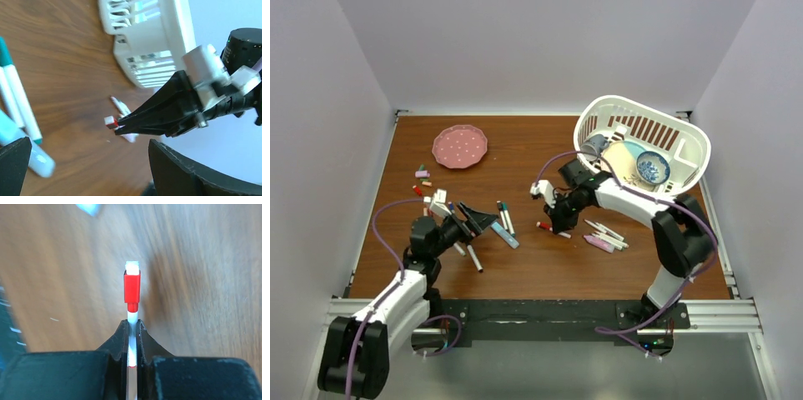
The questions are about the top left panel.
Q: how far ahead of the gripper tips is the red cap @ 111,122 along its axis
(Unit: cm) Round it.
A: 9 centimetres
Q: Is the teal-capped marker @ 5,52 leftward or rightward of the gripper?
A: left
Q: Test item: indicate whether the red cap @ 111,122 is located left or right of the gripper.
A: right
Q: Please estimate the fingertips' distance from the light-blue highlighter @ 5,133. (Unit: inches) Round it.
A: 4 inches
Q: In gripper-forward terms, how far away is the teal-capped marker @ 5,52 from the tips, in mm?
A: 106 millimetres
